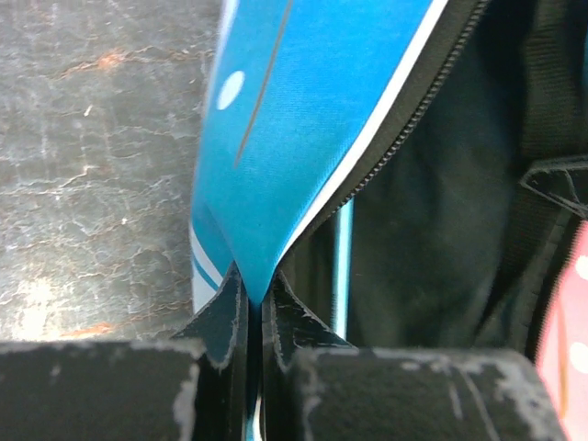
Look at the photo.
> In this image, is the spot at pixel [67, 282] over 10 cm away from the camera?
Yes
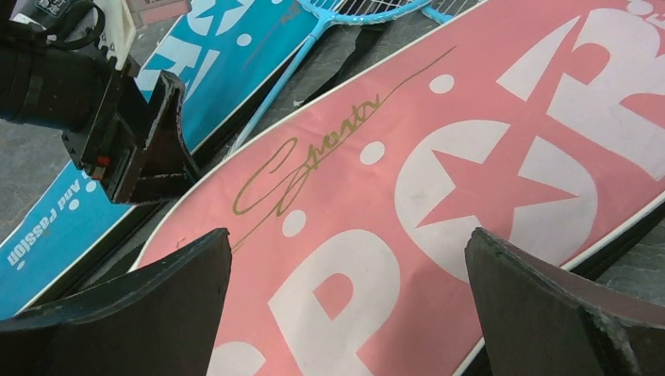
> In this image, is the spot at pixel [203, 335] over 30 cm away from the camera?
No
